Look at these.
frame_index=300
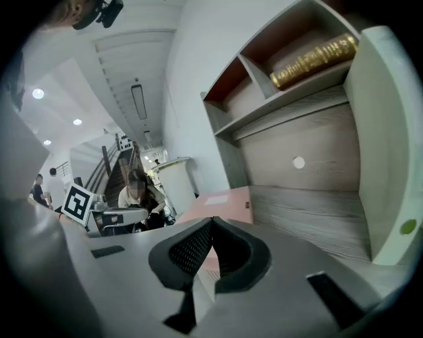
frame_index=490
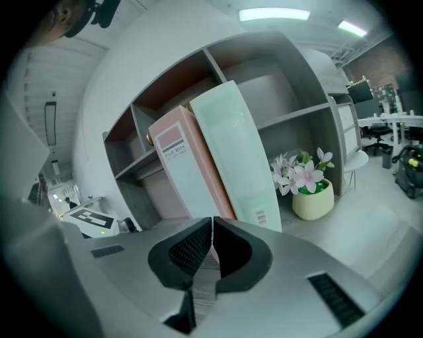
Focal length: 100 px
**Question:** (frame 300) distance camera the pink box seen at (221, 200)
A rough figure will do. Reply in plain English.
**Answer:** About 368 millimeters from the camera.

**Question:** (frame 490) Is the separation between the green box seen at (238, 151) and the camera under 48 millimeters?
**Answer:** no

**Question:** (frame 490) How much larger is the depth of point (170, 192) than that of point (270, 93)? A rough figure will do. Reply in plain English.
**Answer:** That's about 202 millimeters.

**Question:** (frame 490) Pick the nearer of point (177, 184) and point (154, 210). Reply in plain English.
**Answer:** Point (177, 184) is closer.

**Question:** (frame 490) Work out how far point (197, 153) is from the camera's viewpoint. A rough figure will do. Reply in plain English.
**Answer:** It's 115 millimeters away.

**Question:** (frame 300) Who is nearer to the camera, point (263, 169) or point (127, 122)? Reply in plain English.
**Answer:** It's point (263, 169).

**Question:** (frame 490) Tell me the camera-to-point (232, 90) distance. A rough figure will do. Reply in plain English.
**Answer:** 91 millimeters from the camera.

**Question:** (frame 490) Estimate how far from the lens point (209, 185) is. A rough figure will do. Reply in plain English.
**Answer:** About 120 millimeters.

